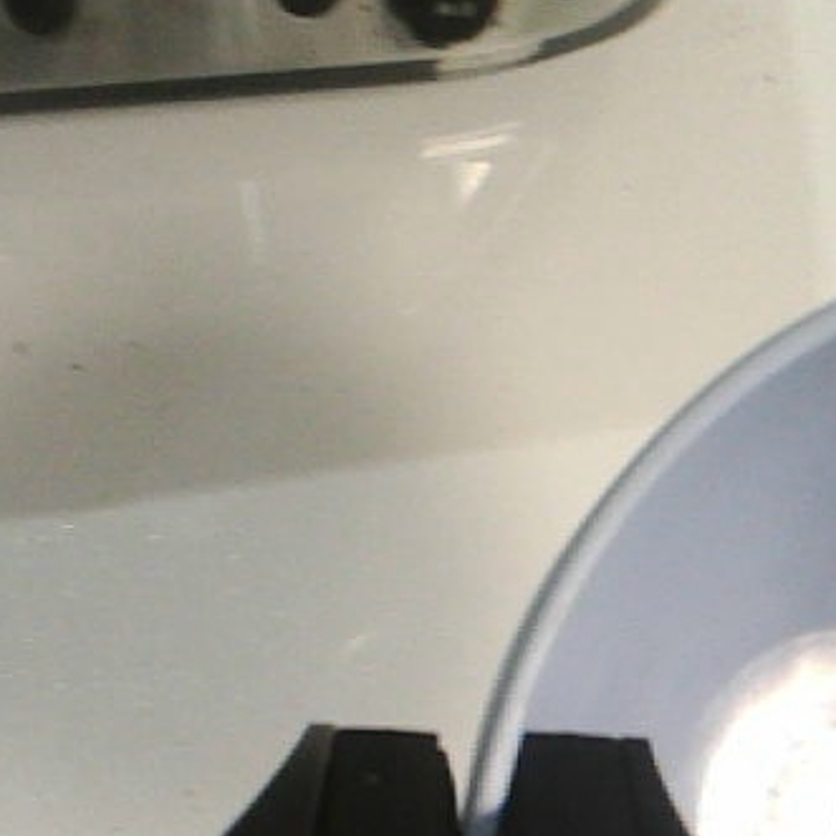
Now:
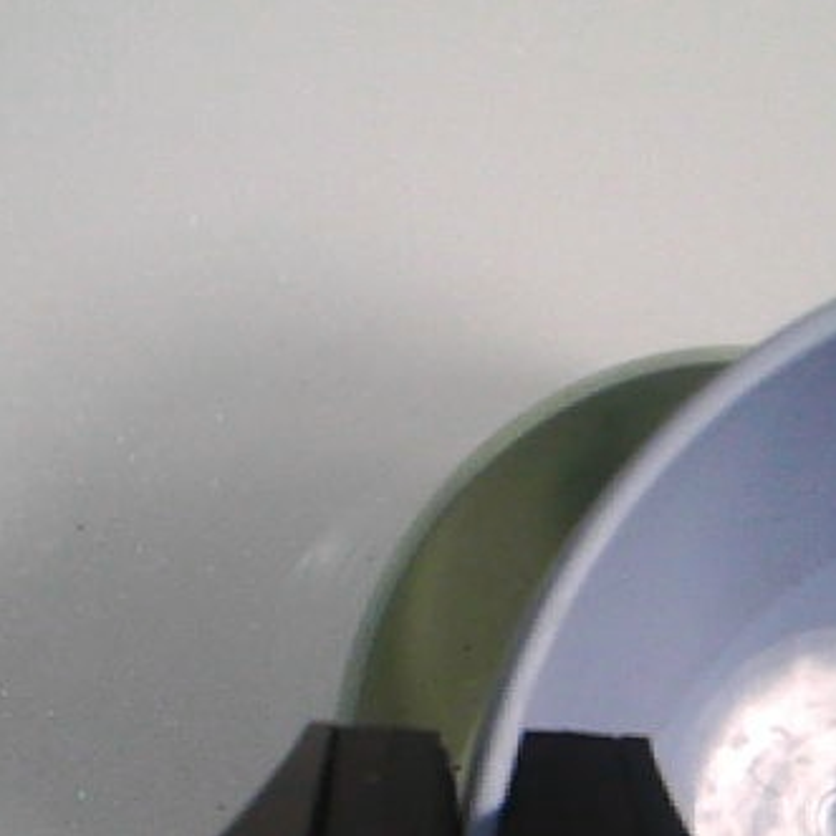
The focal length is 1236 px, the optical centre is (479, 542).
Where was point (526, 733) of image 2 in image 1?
on the gripper
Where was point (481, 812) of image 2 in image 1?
on the gripper
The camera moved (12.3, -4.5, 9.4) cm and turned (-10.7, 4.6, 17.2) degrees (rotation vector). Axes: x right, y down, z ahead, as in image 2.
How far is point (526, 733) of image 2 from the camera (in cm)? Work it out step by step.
Match in image 1: it moves with the camera, so can't triangulate
Depth by eye ≈ 11.5 cm
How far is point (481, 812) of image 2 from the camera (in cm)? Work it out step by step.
Match in image 1: it moves with the camera, so can't triangulate
Depth by eye ≈ 10.6 cm
